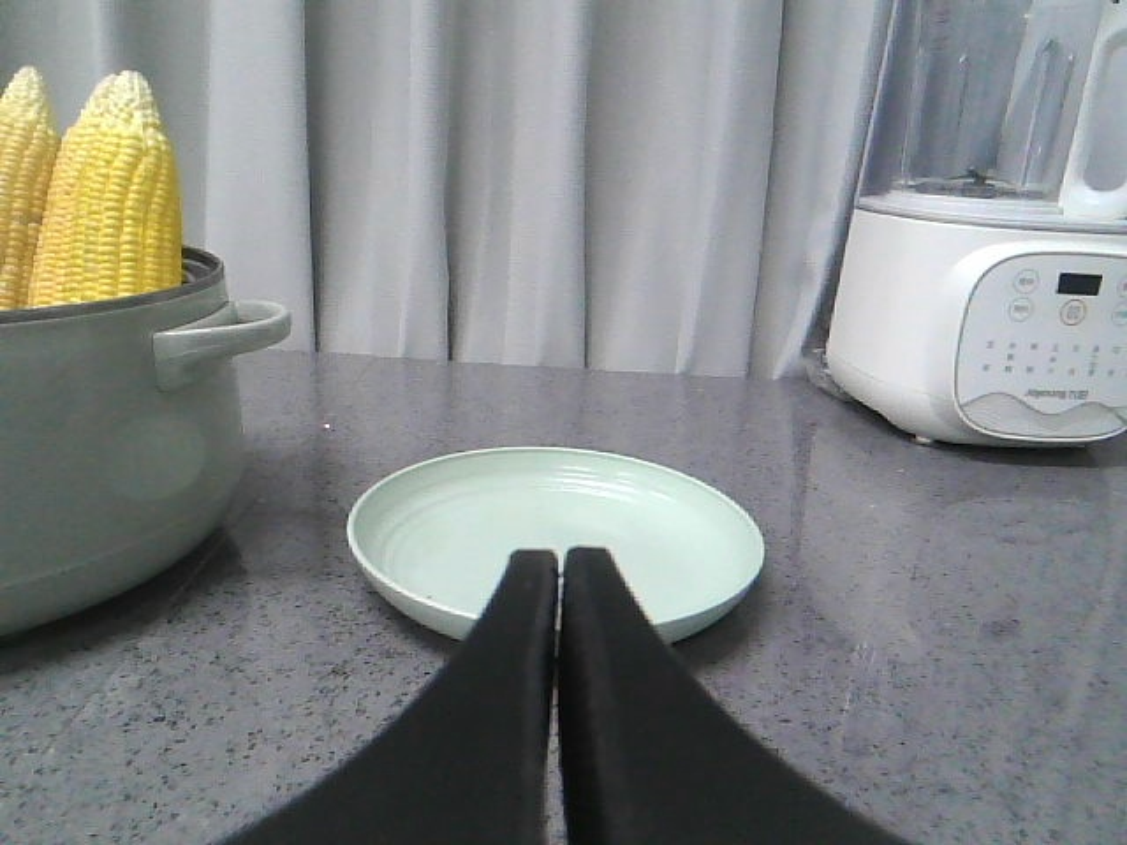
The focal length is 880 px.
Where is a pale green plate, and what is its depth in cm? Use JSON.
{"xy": [530, 511], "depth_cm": 47.5}
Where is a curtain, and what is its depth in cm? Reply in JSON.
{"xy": [530, 159], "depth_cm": 76.9}
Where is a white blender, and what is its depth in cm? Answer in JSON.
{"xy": [987, 300], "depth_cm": 59.2}
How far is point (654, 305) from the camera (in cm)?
81.4
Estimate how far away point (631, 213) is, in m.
0.795
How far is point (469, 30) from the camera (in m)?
0.740
